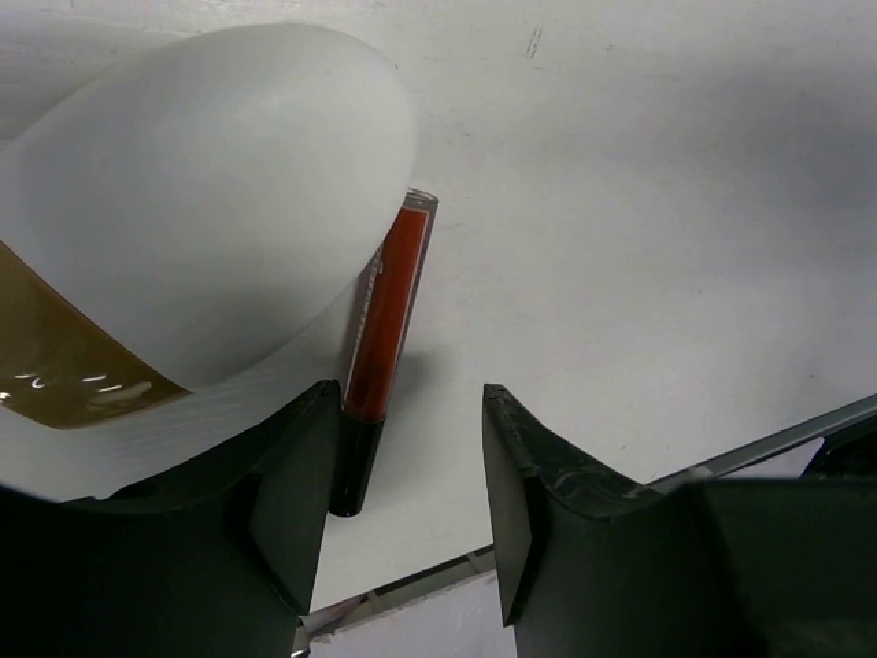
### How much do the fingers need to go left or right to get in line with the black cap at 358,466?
0.016 meters to the left

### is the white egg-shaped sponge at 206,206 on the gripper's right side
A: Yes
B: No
B

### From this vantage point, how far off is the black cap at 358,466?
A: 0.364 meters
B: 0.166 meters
B

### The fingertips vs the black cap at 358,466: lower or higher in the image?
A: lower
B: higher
B

